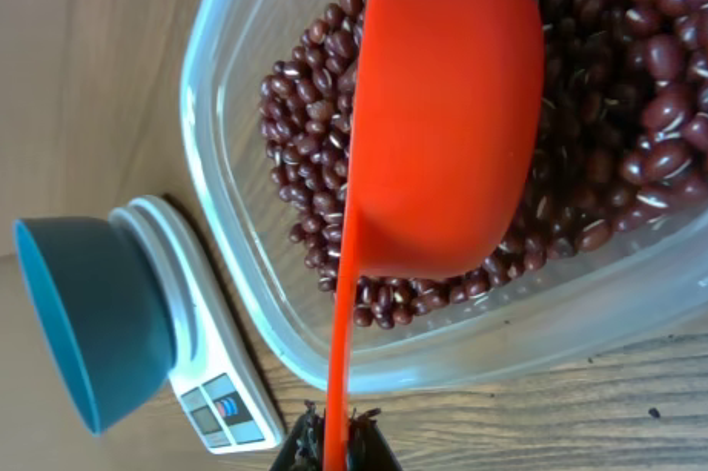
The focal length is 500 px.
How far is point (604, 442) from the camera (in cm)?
16.4
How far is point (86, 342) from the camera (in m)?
0.301
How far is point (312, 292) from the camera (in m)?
0.172
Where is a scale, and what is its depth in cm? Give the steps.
Position in the image: (215, 379)
Opposite edges: (133, 199), (247, 449)
Size in the image = √((247 − 133)² + (449 − 199)²) = 275 px
Physical size ≈ 21.2 cm
Depth = focal length × physical size ÷ size in the image = 500 × 21.2 ÷ 275 = 38.5 cm
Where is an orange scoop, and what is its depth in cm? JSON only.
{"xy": [450, 72], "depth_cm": 8.5}
